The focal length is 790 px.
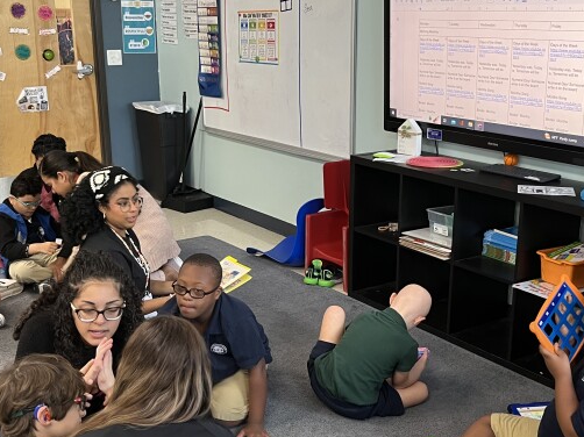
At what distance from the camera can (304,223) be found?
4.69m

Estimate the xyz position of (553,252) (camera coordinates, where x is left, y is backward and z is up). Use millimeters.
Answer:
(-1075, -3228, -142)

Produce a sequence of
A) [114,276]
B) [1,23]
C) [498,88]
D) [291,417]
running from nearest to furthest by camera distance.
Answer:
1. [114,276]
2. [291,417]
3. [498,88]
4. [1,23]

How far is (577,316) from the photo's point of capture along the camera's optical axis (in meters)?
2.48

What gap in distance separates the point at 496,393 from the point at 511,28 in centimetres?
155

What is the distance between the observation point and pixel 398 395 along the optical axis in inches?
115

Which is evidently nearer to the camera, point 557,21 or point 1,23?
point 557,21

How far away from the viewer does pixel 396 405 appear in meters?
2.91

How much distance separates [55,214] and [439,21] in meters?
2.23

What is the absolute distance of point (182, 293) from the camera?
8.31 feet

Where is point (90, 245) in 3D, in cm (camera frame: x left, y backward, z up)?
(76, -295, -10)

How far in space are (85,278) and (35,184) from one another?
194 cm

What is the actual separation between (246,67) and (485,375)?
2905 mm

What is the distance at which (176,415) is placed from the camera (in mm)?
1431

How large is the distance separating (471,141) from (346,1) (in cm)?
119

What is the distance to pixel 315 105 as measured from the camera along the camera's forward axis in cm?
474

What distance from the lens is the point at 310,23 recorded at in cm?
467

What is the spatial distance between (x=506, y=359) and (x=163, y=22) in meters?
4.19

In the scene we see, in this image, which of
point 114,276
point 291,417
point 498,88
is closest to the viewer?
point 114,276

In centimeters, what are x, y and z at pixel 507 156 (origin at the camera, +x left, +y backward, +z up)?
(-99, -362, 28)

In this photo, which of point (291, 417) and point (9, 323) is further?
point (9, 323)

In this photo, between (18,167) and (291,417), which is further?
(18,167)

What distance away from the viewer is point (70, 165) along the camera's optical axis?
3.89 metres
